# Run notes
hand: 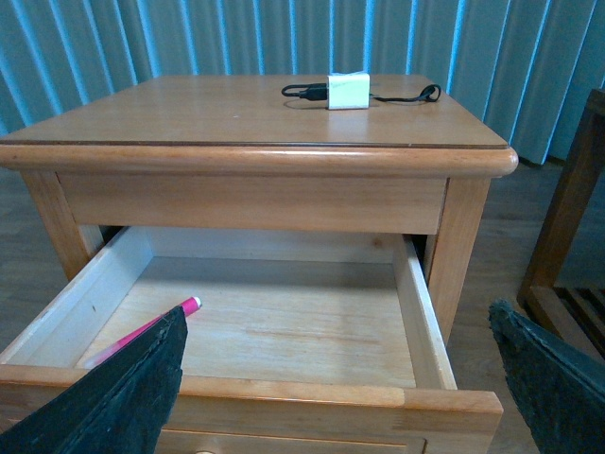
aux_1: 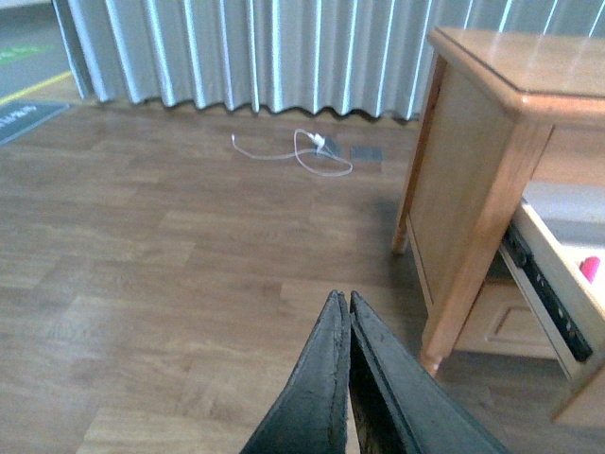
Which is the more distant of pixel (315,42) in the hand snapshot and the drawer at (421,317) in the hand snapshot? It would be pixel (315,42) in the hand snapshot.
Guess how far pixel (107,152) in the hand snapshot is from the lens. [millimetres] Estimated at 343 millimetres.
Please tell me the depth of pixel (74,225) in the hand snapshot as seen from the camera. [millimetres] It's 402 millimetres away.
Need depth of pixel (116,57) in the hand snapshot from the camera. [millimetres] About 1425 millimetres from the camera.
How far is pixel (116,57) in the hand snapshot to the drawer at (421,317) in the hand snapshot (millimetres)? Looks like 1550 millimetres.
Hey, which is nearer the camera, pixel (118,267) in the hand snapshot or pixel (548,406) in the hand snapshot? Pixel (548,406) in the hand snapshot, it seems.
